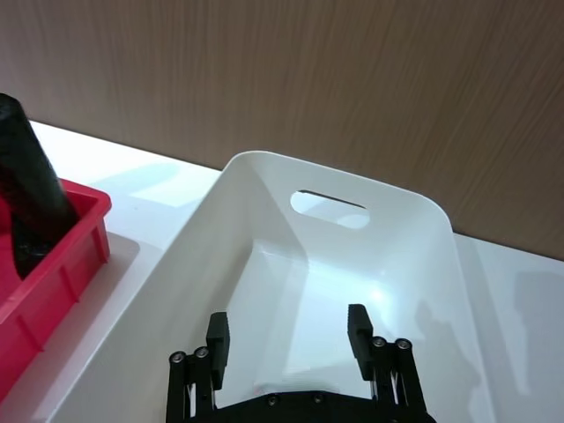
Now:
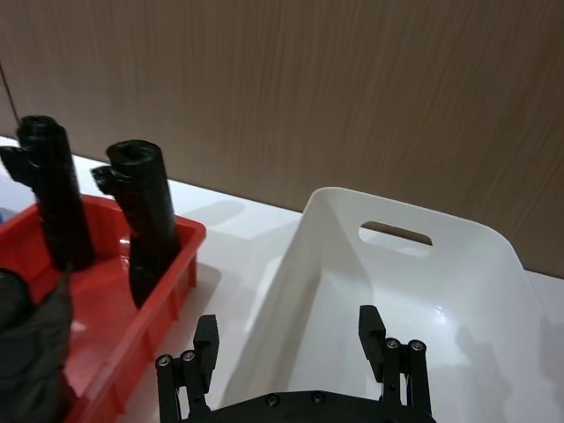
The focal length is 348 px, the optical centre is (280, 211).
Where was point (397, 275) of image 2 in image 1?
[333, 247]
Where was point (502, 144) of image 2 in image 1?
[455, 103]
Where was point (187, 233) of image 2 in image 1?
[86, 204]
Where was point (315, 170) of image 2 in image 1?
[253, 129]
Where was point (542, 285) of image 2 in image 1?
[487, 255]
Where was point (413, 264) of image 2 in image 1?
[350, 237]
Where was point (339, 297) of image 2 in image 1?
[270, 271]
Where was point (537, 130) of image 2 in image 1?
[492, 89]
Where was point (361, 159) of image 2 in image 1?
[303, 117]
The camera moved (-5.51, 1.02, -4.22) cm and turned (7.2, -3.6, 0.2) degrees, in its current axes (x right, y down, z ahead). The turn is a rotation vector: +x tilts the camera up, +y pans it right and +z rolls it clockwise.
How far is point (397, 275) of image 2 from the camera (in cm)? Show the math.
Same point in image 1: (333, 247)
Lens distortion: small
Corrected for the turn = (333, 247) rotated by (-7.2, 3.6, -0.2) degrees = (357, 293)
Disparity in x = 357 − 397 = -40 px
Pixels from centre = 357 − 280 = 77 px
Depth = (focal length × move right − pixels from centre × move ahead) / disparity = (348 × (-5.51) − 77 × (-4.22)) / (-40) = (-1917.48 − (-324.94)) / (-40) = -1592.54 / (-40) = 39.8 cm
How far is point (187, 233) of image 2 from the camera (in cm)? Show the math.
Same point in image 1: (86, 204)
Lens distortion: small
Corrected for the turn = (86, 204) rotated by (-7.2, 3.6, -0.2) degrees = (113, 248)
Disparity in x = 113 − 187 = -74 px
Pixels from centre = 113 − 280 = -167 px
Depth = (focal length × move right − pixels from centre × move ahead) / disparity = (348 × (-5.51) − (-167) × (-4.22)) / (-74) = (-1917.48 − 704.74) / (-74) = -2622.22 / (-74) = 35.4 cm
